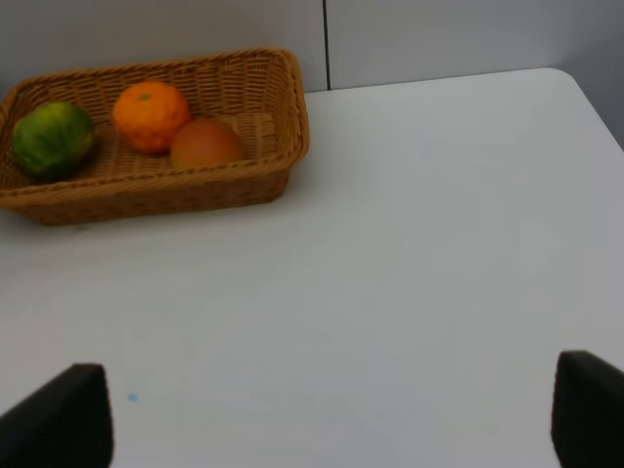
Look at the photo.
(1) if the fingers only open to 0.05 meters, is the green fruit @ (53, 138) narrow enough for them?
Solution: no
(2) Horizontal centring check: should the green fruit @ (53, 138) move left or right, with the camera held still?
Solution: right
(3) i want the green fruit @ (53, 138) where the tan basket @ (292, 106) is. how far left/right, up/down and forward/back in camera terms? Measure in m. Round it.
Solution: right 0.21 meters, up 0.03 meters and forward 0.02 meters
